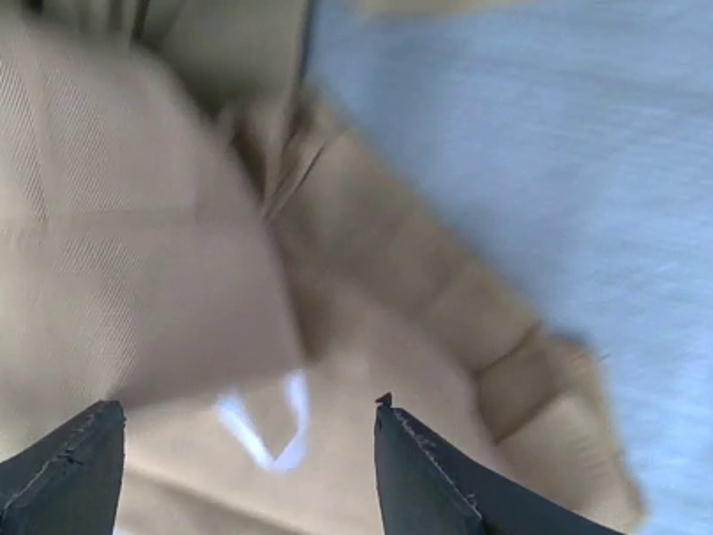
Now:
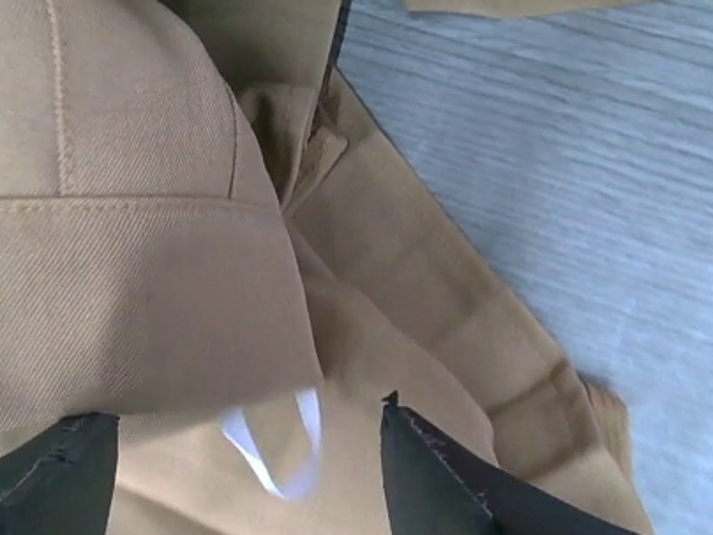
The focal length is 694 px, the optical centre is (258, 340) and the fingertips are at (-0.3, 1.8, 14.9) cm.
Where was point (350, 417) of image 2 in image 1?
[336, 395]
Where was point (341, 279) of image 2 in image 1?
[325, 267]
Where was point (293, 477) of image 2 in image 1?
[286, 453]
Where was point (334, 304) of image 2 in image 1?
[319, 291]
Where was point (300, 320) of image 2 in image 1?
[282, 313]
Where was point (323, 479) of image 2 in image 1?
[314, 452]
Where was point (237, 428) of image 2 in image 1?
[236, 413]
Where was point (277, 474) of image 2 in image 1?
[275, 450]
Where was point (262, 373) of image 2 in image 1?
[248, 364]
